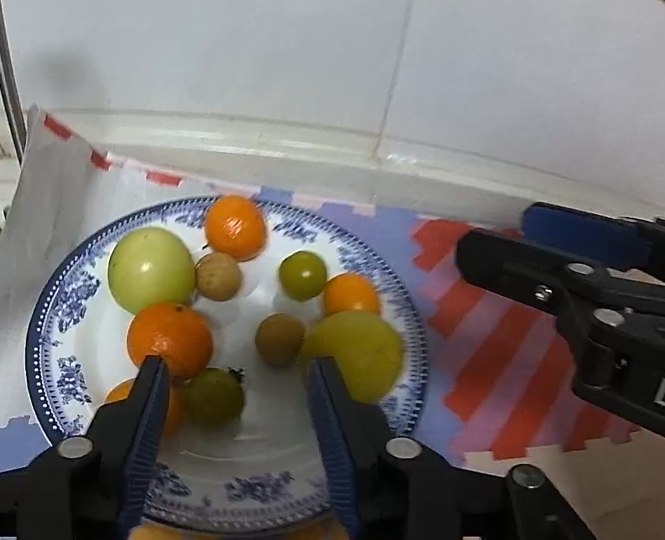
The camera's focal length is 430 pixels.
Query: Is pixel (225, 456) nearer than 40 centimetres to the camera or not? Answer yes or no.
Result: yes
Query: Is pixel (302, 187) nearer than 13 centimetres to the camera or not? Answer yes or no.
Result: no
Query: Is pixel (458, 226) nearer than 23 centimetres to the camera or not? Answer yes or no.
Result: no
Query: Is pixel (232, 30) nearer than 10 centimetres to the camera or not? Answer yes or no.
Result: no
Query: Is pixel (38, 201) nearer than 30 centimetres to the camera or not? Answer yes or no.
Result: yes
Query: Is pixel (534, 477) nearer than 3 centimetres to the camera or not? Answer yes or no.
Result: no
